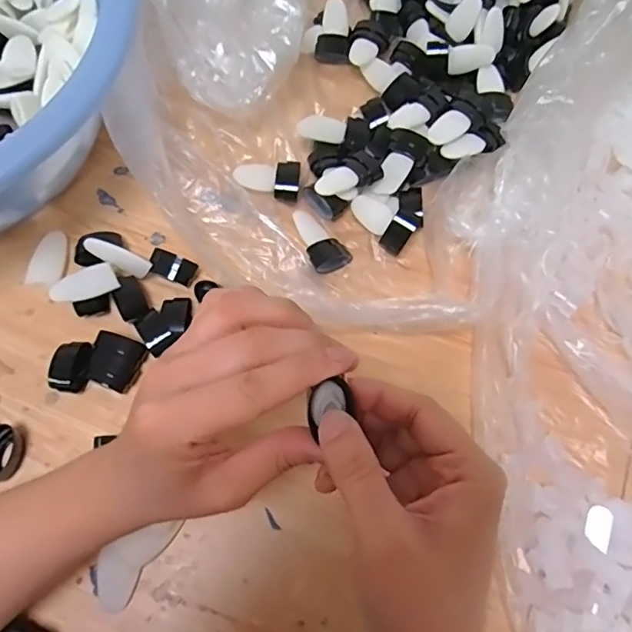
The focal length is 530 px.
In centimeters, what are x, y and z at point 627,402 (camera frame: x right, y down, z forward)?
(21.0, 5.8, 35.7)

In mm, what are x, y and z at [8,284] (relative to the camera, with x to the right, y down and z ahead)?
(-219, -23, 377)

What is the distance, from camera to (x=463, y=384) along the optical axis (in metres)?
0.372

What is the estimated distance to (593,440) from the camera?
34.9 centimetres

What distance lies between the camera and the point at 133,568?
31.2 cm

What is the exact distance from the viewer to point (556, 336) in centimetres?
36.1

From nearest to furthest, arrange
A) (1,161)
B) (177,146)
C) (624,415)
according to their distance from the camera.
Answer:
(1,161)
(624,415)
(177,146)

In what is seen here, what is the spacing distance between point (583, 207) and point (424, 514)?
0.292m

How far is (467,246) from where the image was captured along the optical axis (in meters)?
0.370

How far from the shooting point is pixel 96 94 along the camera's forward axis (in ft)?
1.024

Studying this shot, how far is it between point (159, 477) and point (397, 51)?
412mm

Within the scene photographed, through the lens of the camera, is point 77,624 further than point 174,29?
No

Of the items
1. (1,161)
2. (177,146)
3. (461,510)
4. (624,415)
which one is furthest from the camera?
(177,146)

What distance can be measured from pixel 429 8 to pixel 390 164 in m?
0.172

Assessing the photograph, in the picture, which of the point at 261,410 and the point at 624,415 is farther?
the point at 624,415

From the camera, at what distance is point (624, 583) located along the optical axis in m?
0.308

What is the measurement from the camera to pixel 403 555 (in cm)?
18.7

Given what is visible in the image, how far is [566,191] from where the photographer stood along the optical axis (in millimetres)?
376

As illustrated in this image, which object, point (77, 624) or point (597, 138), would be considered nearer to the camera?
point (77, 624)

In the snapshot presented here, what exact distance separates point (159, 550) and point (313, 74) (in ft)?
1.257

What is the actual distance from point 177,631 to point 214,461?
15.0 centimetres

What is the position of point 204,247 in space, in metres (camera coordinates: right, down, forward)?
(-0.082, -0.050, 0.390)

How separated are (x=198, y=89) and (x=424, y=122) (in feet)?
0.571
